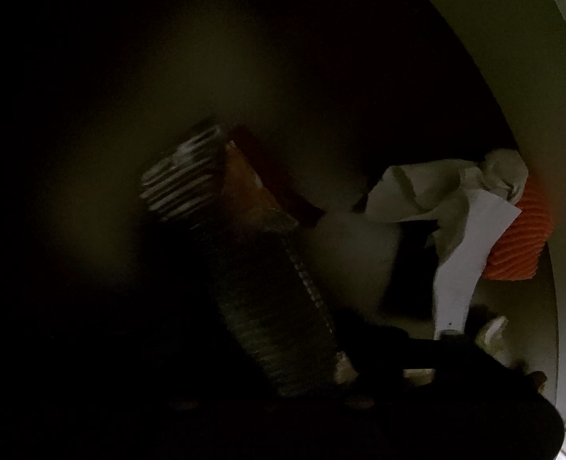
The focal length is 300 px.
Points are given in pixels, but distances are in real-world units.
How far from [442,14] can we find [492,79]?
65 millimetres

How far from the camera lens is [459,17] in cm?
15.0

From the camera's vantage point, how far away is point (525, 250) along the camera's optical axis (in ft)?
0.66

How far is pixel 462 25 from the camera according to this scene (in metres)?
0.15

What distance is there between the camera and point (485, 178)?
0.585 ft

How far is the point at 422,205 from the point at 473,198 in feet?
0.12

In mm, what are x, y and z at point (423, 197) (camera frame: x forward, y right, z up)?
(175, 89, 21)

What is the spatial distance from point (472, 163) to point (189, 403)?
0.717ft

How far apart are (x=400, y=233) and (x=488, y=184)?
0.08 meters

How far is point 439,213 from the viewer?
0.18 m

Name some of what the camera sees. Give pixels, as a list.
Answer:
- crinkled foil snack wrapper (258, 264)
- pale bin wall (516, 95)
- white paper sheet (471, 251)

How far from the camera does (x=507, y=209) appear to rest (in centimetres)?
18.2

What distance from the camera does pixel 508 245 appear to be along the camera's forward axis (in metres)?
0.20

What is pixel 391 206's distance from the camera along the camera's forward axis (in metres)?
0.17

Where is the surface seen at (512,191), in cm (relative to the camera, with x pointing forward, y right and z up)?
(17.6, 17.2, 3.1)
